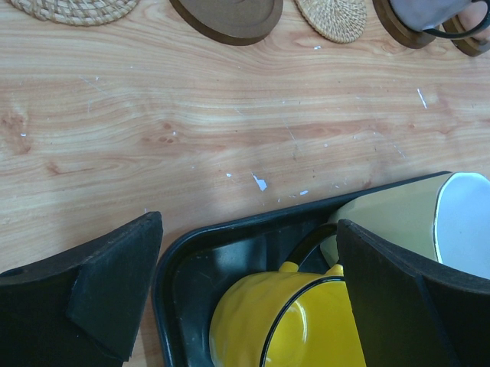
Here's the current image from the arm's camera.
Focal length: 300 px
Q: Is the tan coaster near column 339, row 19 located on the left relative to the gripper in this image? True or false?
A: False
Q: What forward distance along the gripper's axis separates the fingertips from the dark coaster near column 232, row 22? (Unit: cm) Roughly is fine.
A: 18
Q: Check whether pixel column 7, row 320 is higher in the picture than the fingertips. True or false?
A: False
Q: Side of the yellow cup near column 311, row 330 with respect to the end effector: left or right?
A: right
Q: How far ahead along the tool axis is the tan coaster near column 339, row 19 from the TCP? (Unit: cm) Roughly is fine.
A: 25
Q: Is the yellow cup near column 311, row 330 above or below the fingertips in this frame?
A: Below
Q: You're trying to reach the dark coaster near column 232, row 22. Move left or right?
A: left
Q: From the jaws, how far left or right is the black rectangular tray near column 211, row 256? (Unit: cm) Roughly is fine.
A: left 3
